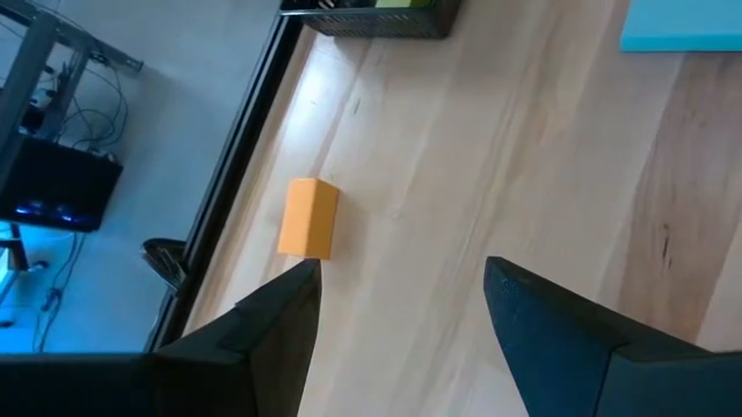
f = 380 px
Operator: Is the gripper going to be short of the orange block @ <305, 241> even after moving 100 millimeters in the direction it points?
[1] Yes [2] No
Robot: 1
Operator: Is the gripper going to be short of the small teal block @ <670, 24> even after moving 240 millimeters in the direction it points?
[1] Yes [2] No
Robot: 2
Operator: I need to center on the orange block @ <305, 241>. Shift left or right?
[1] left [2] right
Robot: 1
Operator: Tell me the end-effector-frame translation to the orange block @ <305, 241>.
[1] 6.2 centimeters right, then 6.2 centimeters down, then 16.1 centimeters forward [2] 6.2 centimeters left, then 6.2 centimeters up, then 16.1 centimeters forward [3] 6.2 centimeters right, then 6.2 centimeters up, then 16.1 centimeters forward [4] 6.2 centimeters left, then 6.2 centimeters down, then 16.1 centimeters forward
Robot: 4
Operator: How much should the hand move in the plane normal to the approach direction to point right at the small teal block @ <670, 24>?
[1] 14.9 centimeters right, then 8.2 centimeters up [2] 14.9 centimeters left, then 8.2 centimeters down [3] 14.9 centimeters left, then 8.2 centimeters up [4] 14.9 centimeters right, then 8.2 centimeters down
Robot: 1
